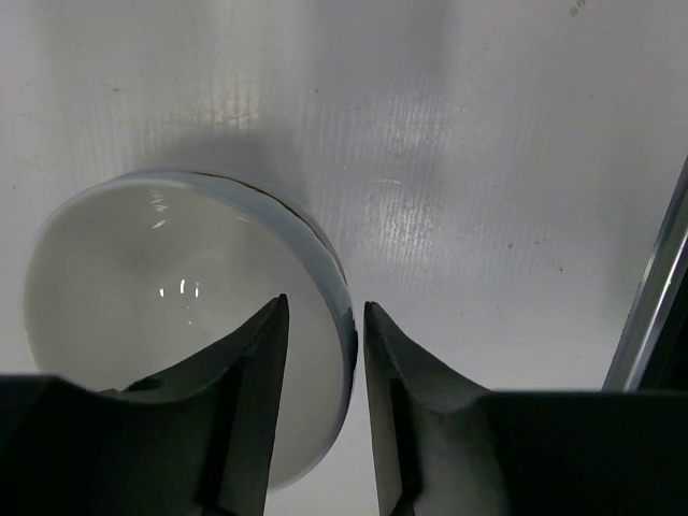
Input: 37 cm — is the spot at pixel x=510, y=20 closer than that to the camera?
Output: yes
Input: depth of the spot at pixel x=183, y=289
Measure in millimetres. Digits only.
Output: 194
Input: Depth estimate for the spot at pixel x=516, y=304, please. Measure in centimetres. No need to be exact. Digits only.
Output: 25
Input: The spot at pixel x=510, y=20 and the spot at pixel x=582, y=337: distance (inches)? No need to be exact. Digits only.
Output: 7
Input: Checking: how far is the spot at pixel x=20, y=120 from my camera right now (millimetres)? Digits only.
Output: 187
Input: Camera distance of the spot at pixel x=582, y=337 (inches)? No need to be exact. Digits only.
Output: 10
